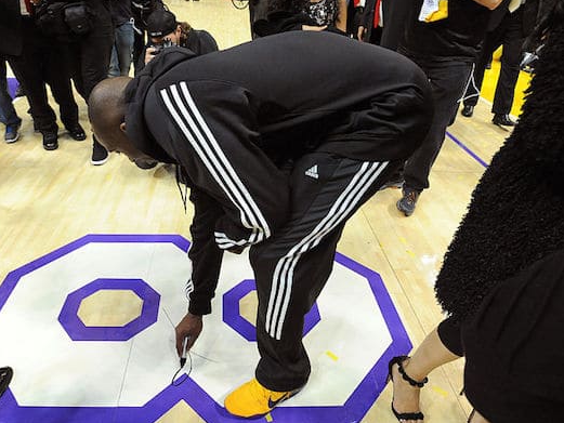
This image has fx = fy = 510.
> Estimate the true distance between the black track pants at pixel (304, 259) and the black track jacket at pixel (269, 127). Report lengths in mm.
409
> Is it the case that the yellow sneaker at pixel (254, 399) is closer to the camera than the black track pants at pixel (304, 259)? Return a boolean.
False
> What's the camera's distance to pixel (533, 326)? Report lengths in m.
0.706
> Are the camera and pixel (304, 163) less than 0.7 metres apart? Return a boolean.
False
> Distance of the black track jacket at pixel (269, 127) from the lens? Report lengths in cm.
131.5
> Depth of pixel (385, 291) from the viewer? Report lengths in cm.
236.7
